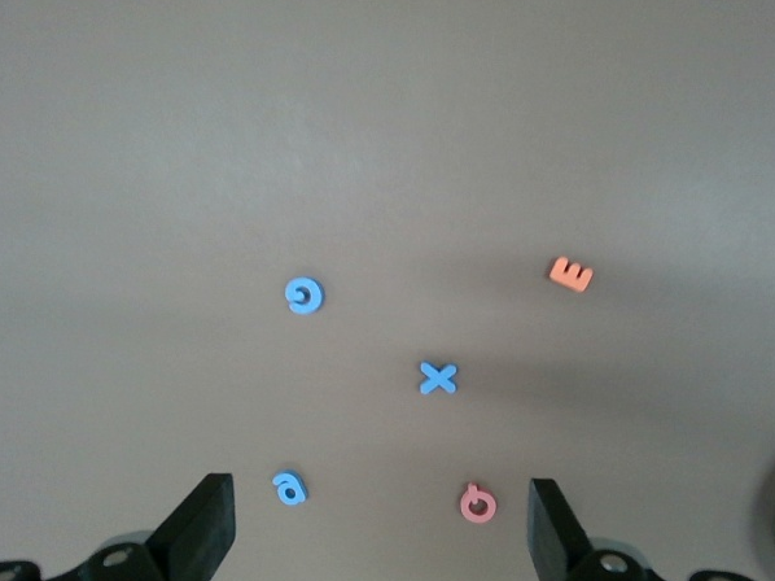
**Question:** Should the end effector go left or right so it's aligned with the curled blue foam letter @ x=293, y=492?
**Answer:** Left.

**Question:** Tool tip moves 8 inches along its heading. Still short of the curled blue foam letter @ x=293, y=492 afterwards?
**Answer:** Yes.

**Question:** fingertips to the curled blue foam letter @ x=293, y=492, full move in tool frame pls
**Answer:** 4.2 inches left, 5.5 inches down, 12.1 inches forward.

